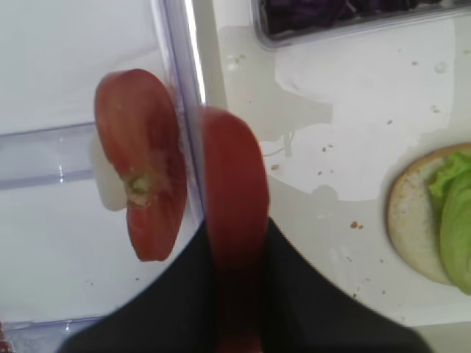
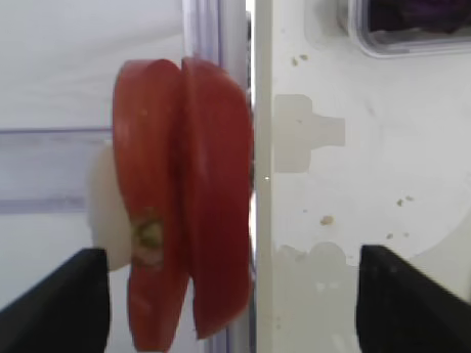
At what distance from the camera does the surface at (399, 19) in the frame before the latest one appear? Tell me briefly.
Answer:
Looks like 17.8 cm.
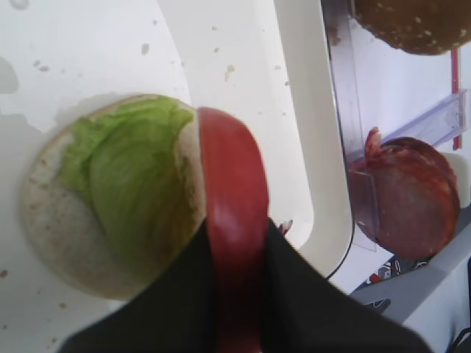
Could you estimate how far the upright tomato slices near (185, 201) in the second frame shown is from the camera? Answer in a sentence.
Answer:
The upright tomato slices near (185, 201) in the second frame shown sits about 14.3 cm away.
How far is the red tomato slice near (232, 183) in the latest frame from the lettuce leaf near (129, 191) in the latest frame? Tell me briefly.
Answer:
5.0 cm
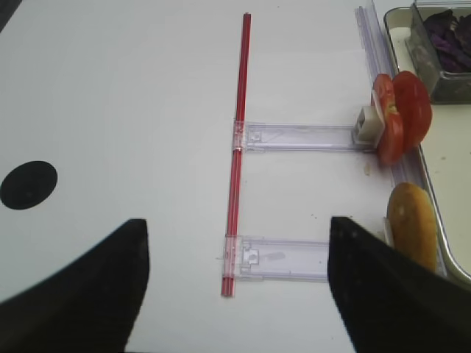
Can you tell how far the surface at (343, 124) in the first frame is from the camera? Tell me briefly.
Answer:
About 20.7 cm from the camera.
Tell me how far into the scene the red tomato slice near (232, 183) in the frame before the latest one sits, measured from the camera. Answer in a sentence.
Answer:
Its depth is about 9.7 cm.
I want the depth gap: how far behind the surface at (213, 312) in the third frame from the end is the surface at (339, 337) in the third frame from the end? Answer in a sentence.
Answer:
The gap is 8.0 cm.
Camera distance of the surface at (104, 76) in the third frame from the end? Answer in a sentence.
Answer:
I'd estimate 19.3 cm.
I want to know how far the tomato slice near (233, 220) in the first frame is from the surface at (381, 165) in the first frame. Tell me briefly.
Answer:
Looks like 14.6 cm.
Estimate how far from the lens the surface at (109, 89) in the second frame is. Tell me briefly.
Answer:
19.5 cm or so.
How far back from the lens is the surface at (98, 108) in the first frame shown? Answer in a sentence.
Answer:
That's 14.8 cm.
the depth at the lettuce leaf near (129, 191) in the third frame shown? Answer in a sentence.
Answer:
Its depth is about 13.0 cm.
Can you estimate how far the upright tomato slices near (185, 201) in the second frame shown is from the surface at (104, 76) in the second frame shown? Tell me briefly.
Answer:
About 7.7 cm apart.
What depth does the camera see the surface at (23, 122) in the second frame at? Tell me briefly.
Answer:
Roughly 19.7 cm from the viewpoint.
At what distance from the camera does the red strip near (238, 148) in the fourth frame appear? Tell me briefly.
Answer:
40.1 cm or so.
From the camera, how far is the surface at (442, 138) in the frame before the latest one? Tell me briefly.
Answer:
Looks like 30.8 cm.
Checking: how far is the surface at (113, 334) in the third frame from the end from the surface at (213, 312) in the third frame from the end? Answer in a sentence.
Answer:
My estimate is 9.7 cm.
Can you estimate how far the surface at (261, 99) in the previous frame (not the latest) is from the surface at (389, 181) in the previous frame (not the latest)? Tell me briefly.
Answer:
Straight line: 9.0 cm.
